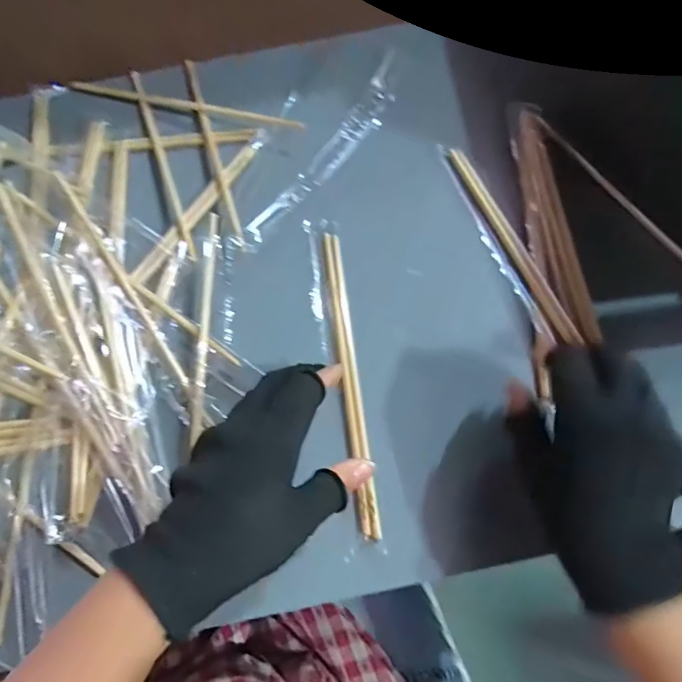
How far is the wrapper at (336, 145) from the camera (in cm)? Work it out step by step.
Endpoints: (392, 64), (245, 249)
Real size ≈ 21.3 cm
Apparent size = √((392 − 245)² + (249 − 64)²) = 236 px
Focal length ≈ 500 px
Distance from the camera = focal length × real size / apparent size = 500 × 21.3 / 236 = 45.1 cm
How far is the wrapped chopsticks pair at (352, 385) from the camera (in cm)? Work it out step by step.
Endpoints: (326, 230), (371, 542)
Real size ≈ 24.2 cm
Apparent size = √((371 − 326)² + (542 − 230)²) = 315 px
Distance from the camera = focal length × real size / apparent size = 500 × 24.2 / 315 = 38.4 cm
